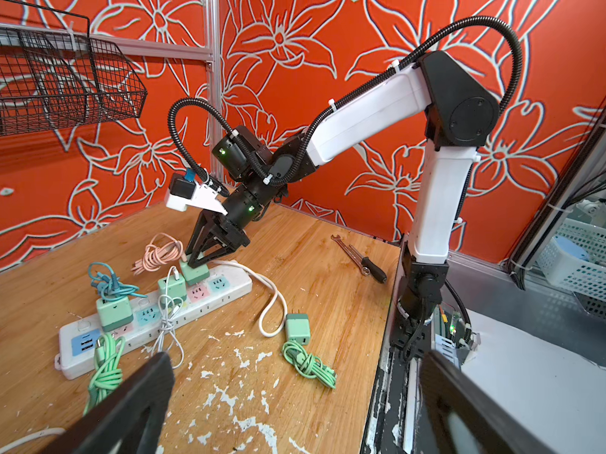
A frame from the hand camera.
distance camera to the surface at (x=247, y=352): 43.8 cm
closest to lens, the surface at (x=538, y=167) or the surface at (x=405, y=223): The surface at (x=538, y=167)
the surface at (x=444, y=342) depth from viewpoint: 50.9 cm
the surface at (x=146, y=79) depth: 66.4 cm
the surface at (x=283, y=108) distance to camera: 80.8 cm
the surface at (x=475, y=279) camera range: 68.8 cm
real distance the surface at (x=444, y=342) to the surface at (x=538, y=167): 46.0 cm
